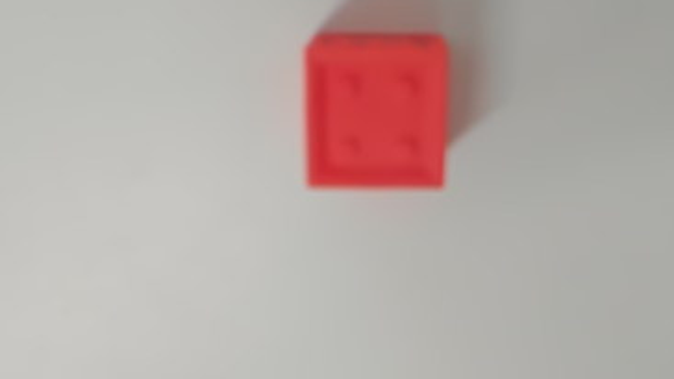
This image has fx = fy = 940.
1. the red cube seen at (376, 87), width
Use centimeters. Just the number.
5.3
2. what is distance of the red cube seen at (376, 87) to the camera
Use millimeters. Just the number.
352
